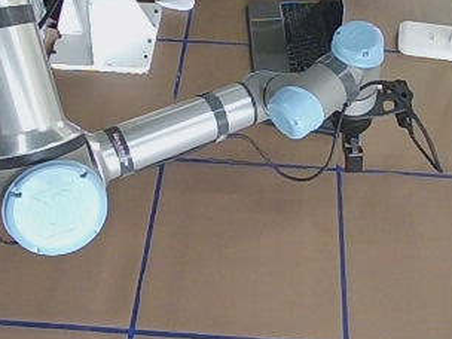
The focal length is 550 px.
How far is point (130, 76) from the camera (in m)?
1.401
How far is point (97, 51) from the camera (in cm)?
139.6
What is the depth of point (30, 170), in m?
0.606
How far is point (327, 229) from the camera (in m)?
1.150
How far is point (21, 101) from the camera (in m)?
0.628
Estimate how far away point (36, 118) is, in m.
0.622
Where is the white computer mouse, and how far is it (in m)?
(179, 0), 1.547 m
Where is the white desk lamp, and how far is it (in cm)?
(418, 40), 145.1 cm
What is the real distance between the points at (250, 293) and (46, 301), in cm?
39.3
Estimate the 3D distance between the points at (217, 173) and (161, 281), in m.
0.282
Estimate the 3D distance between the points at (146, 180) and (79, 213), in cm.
58.4
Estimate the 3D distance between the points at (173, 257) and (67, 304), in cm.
22.0
